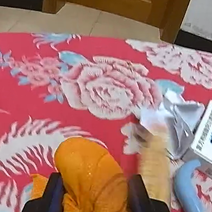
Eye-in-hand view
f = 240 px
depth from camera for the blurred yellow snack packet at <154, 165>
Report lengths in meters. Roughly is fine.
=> 0.17 m.
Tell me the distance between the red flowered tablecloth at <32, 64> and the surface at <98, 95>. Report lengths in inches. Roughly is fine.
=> 4 in.
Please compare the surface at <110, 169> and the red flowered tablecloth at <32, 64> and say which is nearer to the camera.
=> The surface at <110, 169>.
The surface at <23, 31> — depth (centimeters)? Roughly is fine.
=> 141 cm.
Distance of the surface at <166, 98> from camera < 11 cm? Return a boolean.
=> False
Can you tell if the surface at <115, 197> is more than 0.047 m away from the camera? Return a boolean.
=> True
